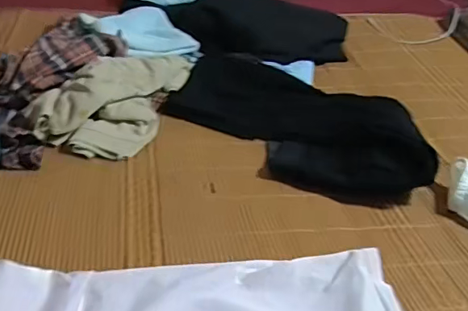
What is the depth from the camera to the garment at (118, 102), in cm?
82.9
